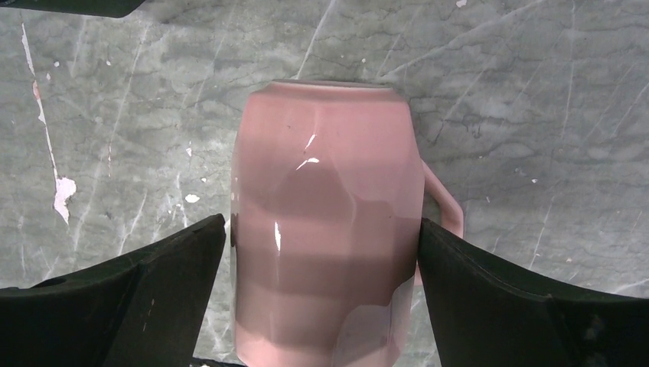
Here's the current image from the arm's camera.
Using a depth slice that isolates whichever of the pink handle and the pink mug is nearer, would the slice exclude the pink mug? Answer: no
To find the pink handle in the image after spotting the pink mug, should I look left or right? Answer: right
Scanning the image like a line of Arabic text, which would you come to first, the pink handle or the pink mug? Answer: the pink handle
